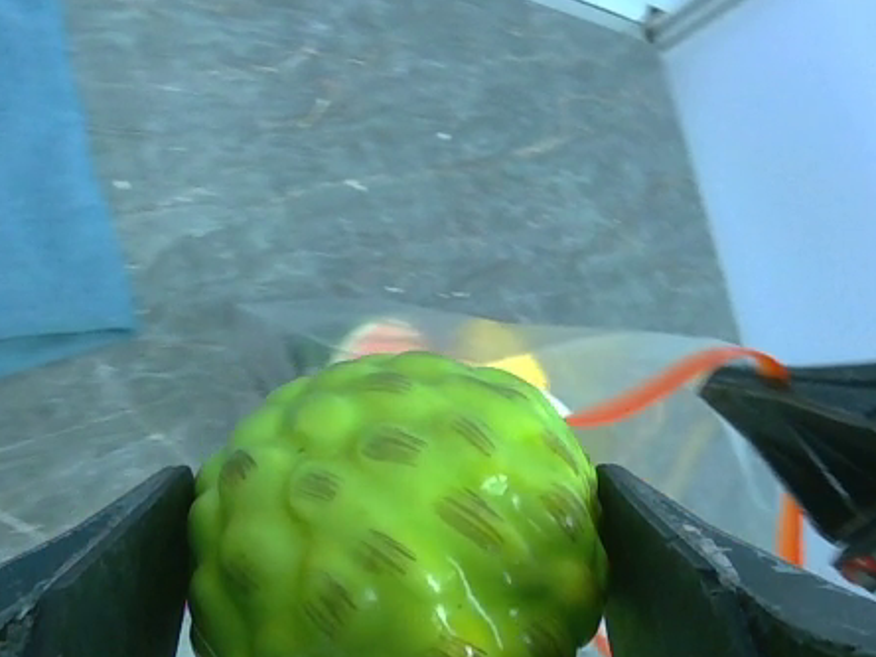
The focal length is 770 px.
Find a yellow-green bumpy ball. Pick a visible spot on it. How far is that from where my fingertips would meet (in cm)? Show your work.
Where the fingertips would meet: pixel (392, 481), depth ≈ 14.9 cm
Yellow-green bumpy ball: pixel (399, 581), depth ≈ 10.1 cm
Forward = object depth - fingertip depth = 10.1 - 14.9 = -4.8 cm
Right of the fingertips ≈ 0.2 cm
Down from the fingertips ≈ 0.7 cm
Distance = √(forward² + right² + down²) = √((-4.8)² + 0.2² + 0.7²) = 4.9 cm
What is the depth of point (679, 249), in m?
0.779
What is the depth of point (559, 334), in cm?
61.5
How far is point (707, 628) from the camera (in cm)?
8.9
